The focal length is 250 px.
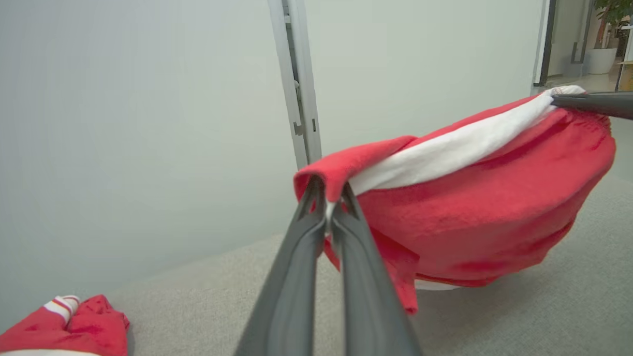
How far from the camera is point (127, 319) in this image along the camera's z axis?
0.999 ft

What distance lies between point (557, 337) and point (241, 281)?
353mm

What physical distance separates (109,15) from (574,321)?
0.83m

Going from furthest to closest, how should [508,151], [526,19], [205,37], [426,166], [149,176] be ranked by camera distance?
[526,19] > [149,176] > [205,37] > [508,151] > [426,166]

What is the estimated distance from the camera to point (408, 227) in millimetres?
149

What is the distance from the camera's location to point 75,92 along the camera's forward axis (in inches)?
18.84

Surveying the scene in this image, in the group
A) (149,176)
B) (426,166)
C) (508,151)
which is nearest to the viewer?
(426,166)

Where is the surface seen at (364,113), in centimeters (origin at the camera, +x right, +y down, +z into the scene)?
(14.1, -19.0, 73.3)

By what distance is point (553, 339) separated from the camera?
22.6 centimetres

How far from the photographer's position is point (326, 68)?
2.127 ft

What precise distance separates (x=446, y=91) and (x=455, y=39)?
6.38 inches

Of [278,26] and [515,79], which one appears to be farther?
[515,79]

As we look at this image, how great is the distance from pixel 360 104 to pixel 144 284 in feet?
2.09

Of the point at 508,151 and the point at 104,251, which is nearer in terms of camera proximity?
the point at 508,151

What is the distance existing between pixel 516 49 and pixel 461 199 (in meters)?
1.07

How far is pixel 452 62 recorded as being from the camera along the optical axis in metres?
0.79

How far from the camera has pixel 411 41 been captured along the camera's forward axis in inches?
27.92

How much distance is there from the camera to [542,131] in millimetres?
203

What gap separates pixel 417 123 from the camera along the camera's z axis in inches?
32.07

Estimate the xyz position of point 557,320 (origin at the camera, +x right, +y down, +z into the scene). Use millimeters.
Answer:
(241, 143, 239)

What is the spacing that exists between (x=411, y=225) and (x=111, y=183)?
0.66 metres

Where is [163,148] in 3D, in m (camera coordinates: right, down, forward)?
(-0.349, -0.067, 0.572)

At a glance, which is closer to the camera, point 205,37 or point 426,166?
point 426,166
